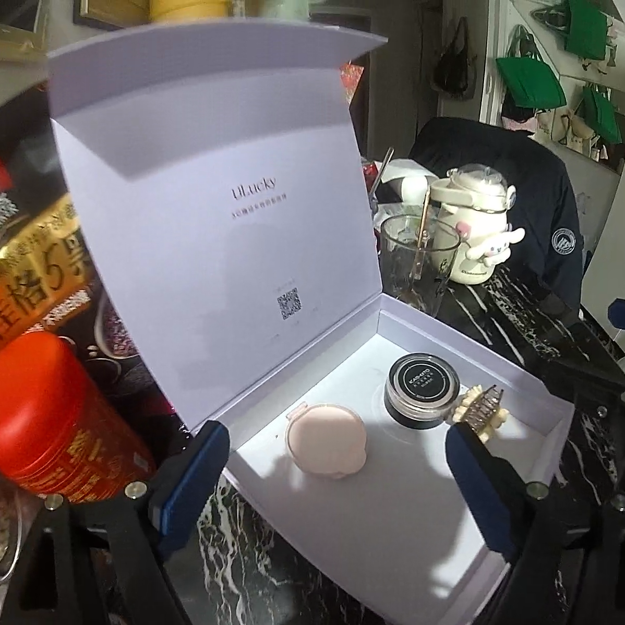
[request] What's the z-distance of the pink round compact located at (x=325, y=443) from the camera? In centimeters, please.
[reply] 21.4 cm
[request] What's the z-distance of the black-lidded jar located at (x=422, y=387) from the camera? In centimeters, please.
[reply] 25.8 cm
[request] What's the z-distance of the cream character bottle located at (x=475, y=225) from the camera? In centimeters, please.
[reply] 35.3 cm
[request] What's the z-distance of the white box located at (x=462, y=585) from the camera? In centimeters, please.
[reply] 16.3 cm
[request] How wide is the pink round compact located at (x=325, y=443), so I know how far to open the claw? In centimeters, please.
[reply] 5.8 cm
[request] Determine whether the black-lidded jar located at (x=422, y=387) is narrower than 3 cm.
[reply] no
